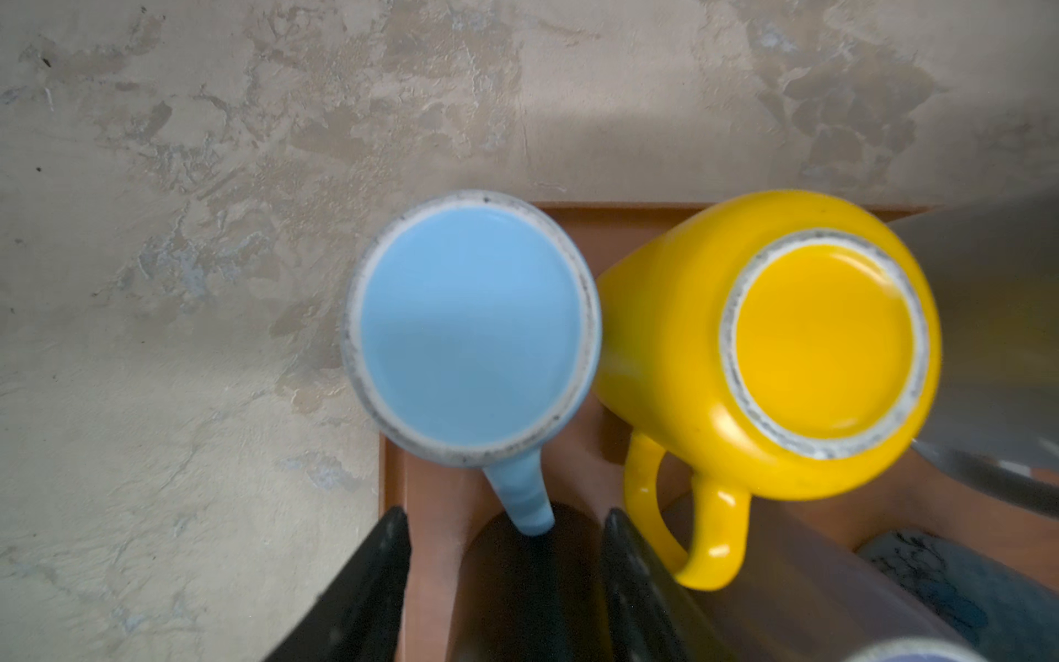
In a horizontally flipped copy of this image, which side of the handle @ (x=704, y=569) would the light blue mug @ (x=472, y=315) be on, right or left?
right
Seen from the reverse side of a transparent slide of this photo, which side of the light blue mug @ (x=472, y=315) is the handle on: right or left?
left
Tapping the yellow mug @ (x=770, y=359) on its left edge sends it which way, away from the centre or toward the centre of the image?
away from the centre
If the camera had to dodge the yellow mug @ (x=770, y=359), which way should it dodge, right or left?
left
